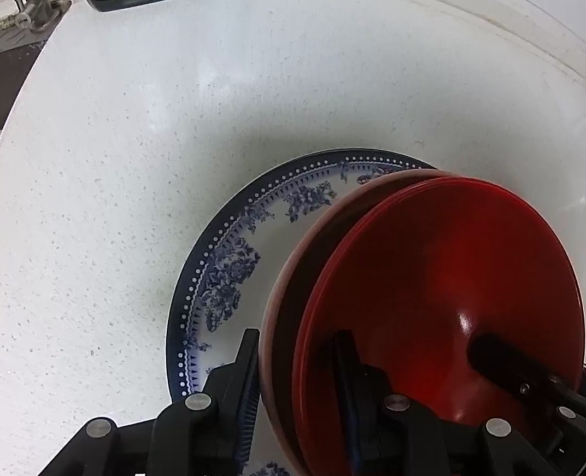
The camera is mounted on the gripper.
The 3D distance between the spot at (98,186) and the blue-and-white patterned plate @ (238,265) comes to 0.106m.
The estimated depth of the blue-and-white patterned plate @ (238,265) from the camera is 0.155m.
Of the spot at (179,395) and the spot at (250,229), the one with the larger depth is the spot at (250,229).
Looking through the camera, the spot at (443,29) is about 0.297m away.
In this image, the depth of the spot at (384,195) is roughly 0.108m.
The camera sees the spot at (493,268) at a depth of 0.130m.
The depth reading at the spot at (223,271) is 0.151m.
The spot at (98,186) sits 0.179m from the camera.
